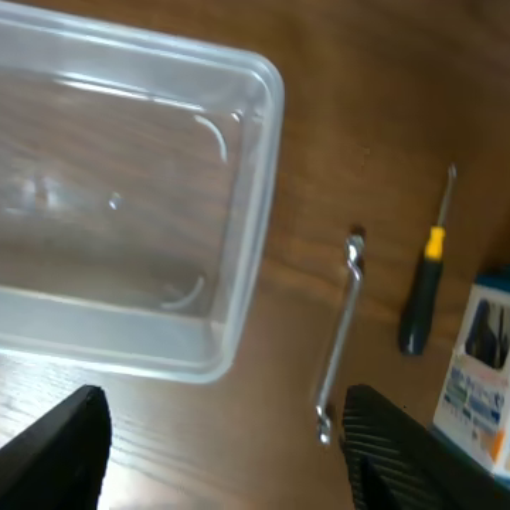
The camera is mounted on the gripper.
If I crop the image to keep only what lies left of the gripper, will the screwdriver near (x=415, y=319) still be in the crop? no
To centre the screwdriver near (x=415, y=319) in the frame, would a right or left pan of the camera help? right
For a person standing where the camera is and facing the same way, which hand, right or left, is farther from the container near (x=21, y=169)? right
